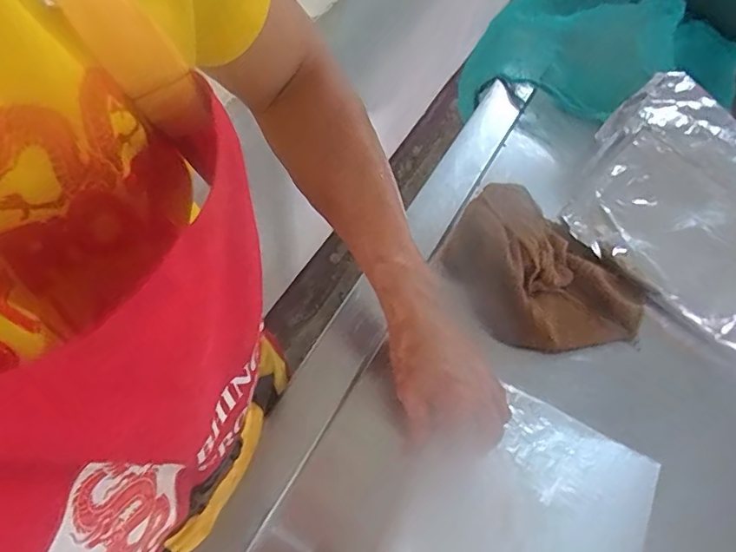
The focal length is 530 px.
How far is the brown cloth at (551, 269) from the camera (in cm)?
58.5
